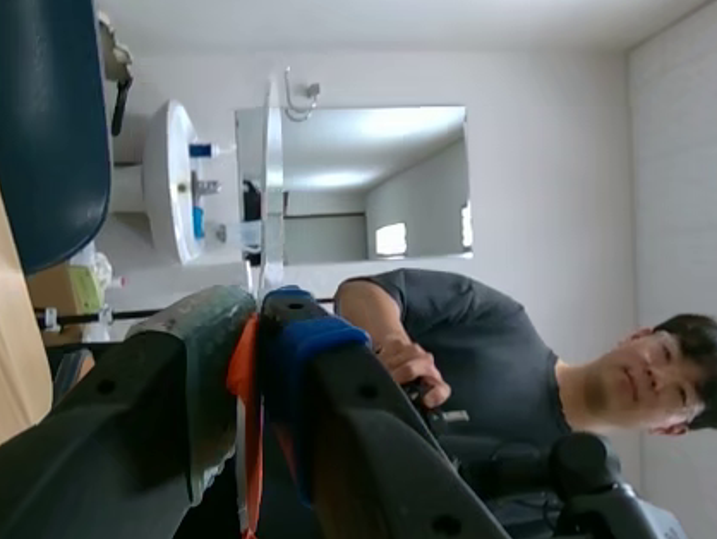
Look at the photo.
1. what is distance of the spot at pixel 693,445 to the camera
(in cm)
Its depth is about 247.7 centimetres.
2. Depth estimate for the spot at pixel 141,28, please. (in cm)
It's about 230.8 centimetres away.
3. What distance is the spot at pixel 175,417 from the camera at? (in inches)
3.8 inches or so.
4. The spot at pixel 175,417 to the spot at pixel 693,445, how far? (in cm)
Approximately 275.9 centimetres.
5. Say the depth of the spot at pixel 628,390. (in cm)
Roughly 111.0 centimetres.
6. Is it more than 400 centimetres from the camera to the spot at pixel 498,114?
No.
